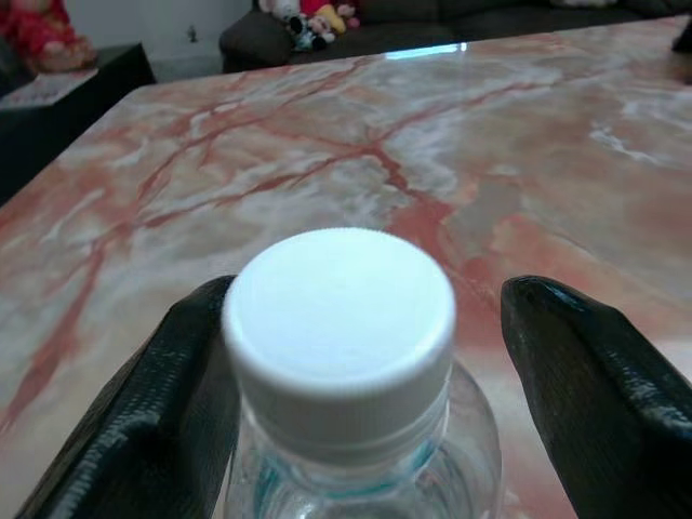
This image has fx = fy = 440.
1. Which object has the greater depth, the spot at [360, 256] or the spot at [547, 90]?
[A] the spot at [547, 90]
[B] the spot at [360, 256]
[A] the spot at [547, 90]
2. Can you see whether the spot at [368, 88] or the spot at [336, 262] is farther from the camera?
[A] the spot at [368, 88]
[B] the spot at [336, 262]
[A] the spot at [368, 88]
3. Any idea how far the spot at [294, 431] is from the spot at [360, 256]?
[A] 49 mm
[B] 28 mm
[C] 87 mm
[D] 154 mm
[B] 28 mm
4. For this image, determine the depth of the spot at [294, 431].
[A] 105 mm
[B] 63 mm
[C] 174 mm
[B] 63 mm
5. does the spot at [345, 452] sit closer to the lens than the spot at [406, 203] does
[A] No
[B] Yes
[B] Yes
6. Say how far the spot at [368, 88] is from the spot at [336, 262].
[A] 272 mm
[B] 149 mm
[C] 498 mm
[C] 498 mm
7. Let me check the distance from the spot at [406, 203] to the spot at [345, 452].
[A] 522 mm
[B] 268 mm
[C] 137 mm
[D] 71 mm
[B] 268 mm
